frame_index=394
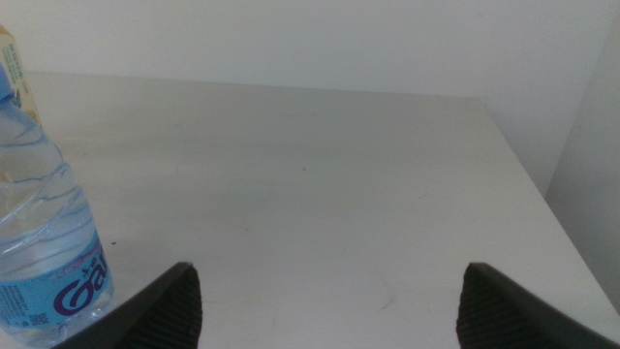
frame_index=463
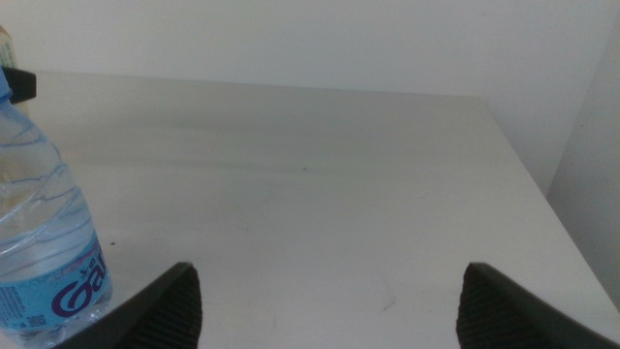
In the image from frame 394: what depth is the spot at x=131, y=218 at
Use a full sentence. The spot at x=131, y=218 sits 363 millimeters from the camera.
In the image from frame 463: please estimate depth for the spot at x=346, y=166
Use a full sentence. The range from the camera to the spot at x=346, y=166 is 447 millimeters.
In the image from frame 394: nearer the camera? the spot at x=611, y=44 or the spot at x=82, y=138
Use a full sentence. Of the spot at x=611, y=44 and the spot at x=82, y=138, the one in front from the camera's view is the spot at x=82, y=138.
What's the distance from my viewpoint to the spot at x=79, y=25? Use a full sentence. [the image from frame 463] The distance between the camera and the spot at x=79, y=25 comes out to 608 millimeters.
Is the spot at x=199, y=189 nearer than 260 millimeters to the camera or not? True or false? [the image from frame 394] False
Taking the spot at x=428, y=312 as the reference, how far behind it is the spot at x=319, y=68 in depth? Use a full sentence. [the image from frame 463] Seen from the camera, the spot at x=319, y=68 lies further off than the spot at x=428, y=312 by about 325 millimeters.
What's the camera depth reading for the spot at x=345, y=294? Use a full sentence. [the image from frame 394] The distance from the camera to the spot at x=345, y=294 is 304 millimeters.
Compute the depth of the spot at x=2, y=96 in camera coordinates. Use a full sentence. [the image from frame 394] From the lens, the spot at x=2, y=96 is about 194 millimeters away.
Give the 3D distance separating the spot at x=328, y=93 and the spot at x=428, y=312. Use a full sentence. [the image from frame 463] A straight line from the spot at x=328, y=93 to the spot at x=428, y=312 would be 382 millimeters long.
